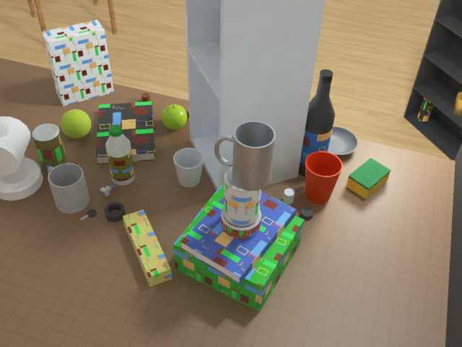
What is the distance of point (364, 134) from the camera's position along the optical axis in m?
2.53

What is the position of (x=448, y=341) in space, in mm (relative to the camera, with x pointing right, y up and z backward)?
(430, -332, -1068)

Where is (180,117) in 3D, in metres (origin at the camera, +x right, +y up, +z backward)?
(-0.139, 0.155, -1.500)

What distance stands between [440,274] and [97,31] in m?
1.08

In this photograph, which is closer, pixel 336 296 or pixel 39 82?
pixel 336 296

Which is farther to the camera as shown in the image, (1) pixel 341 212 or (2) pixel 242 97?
(1) pixel 341 212

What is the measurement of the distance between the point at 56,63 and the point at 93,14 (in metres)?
1.91

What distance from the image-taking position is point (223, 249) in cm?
110.1

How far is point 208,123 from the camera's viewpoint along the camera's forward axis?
1.48m

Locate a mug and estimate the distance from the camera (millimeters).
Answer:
[248, 158], 962 millimeters

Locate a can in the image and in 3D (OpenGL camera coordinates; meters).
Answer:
[49,146], at (-0.447, 0.067, -1.331)

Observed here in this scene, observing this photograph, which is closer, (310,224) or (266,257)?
(266,257)

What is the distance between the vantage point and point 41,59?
2.90 m

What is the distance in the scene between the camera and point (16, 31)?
3101 mm

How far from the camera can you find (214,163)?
56.01 inches

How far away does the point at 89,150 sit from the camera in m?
1.47

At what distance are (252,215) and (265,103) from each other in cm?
26.7

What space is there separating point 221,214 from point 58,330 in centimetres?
40.3

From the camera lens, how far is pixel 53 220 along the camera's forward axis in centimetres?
129.1
